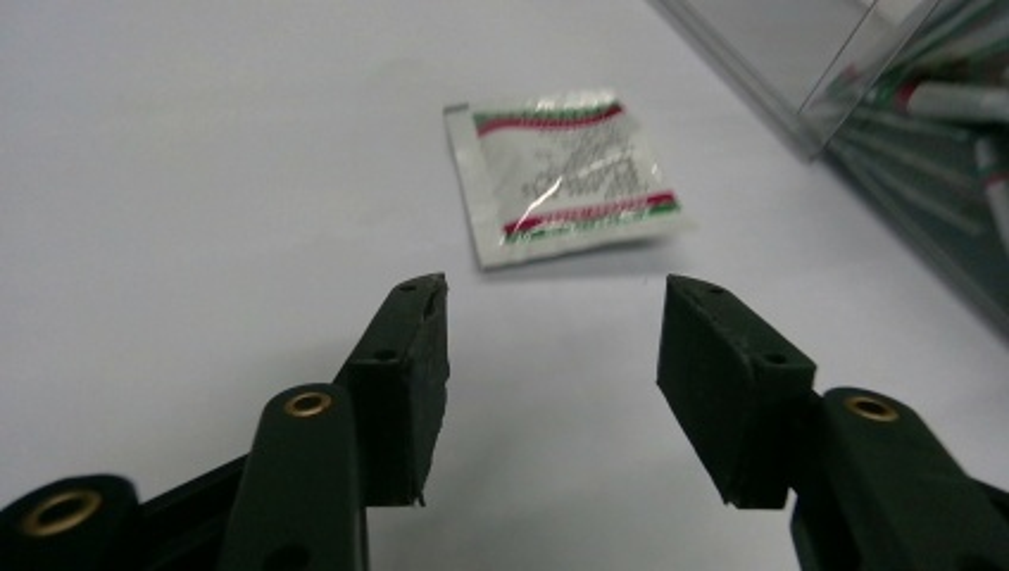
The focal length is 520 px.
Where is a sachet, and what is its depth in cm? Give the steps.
Position in the image: (562, 177)
Edges: (461, 189), (653, 151)
Size in pixels = sqrt((653 - 461)^2 + (189 - 151)^2) = 196 px
True size ≈ 7.3 cm
Distance from the camera = focal length * true size / size in pixels = 520 * 7.3 / 196 = 19.4 cm
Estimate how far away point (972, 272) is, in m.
0.18
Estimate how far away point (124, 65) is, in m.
0.19
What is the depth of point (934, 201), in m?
0.19
